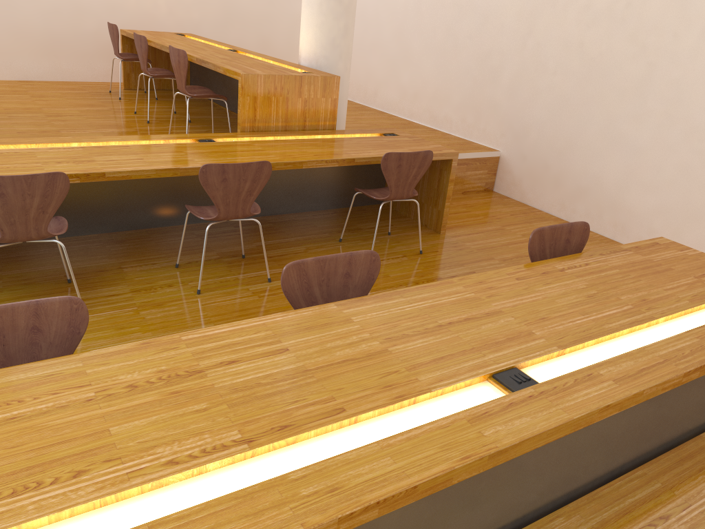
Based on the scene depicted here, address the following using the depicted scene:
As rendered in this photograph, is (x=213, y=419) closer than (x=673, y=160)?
Yes

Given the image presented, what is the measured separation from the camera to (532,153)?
5.25 meters

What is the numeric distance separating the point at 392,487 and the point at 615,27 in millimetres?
4308

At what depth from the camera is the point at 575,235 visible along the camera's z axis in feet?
8.82

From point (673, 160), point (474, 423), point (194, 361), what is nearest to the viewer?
point (474, 423)

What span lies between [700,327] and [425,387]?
3.57 feet

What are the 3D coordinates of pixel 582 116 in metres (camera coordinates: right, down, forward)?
(1.80, -1.16, 4.78)

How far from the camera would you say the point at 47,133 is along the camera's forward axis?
4514mm

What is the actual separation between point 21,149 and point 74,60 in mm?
4042

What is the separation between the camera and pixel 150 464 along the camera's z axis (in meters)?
1.21

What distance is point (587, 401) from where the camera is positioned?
1564 mm

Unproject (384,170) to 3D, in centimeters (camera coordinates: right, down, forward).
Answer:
(19, -56, 363)

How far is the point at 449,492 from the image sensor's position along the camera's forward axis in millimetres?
1338

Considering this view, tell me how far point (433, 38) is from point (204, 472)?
5644 mm

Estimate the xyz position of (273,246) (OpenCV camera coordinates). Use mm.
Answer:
(-505, -117, 3913)

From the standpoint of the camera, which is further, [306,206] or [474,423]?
[306,206]

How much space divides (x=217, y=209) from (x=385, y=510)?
86.1 inches

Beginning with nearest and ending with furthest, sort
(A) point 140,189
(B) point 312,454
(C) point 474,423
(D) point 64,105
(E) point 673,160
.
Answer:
(B) point 312,454, (C) point 474,423, (A) point 140,189, (E) point 673,160, (D) point 64,105

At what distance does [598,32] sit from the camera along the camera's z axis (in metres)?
4.57

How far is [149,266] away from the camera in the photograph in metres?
3.46

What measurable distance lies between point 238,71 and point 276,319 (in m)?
2.75

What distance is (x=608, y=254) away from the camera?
2.60 m

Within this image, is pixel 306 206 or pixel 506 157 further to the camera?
pixel 506 157
